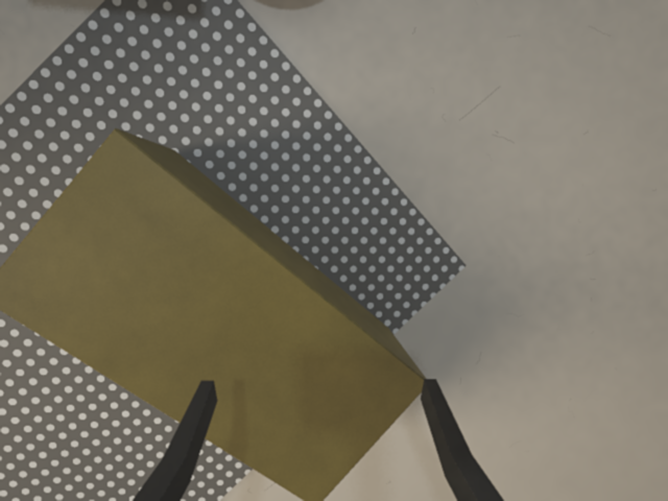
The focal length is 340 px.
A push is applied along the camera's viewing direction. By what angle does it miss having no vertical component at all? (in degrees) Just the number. 77
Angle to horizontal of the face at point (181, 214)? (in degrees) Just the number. 0
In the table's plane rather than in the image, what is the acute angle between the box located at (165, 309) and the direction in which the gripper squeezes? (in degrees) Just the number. 41
